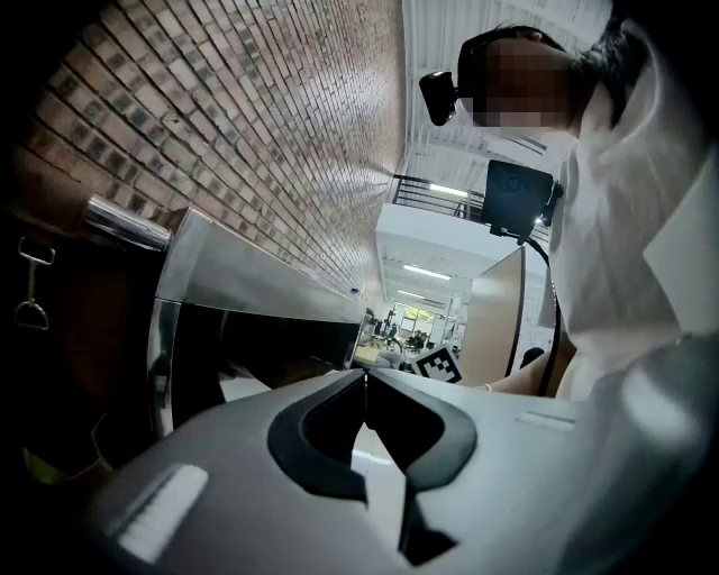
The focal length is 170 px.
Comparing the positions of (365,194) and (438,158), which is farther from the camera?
(438,158)

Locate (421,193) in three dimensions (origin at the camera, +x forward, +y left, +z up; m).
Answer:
(2.868, -1.139, 1.745)

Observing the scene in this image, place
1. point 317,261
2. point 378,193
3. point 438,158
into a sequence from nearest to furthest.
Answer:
point 317,261, point 378,193, point 438,158

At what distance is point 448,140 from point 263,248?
4.90 m

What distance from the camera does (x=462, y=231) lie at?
2.44m

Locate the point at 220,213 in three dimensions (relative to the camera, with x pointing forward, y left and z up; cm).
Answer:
(46.3, 48.7, 25.1)

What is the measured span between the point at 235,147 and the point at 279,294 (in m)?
0.61

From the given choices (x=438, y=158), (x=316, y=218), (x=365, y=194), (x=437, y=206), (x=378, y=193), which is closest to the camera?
(x=316, y=218)

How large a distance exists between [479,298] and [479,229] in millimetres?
1559

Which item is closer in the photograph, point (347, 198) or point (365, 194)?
point (347, 198)

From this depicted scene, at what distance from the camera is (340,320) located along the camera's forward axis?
0.55 metres

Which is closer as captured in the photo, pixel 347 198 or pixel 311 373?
pixel 311 373

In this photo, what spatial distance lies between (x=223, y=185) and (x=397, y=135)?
318.6cm

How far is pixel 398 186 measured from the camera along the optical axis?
2913 mm

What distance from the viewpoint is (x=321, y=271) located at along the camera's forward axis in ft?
4.39

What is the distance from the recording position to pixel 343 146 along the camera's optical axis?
1.04 meters

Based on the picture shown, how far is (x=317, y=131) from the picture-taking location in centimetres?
75.0

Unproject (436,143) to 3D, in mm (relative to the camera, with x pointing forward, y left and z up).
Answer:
(3239, -1847, 3526)

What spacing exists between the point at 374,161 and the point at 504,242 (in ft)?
7.90

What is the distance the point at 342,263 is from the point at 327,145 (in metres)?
1.07

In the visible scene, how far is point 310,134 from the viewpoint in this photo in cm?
71.6

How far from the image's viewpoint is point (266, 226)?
2.258 ft

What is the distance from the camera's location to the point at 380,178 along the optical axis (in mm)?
2139
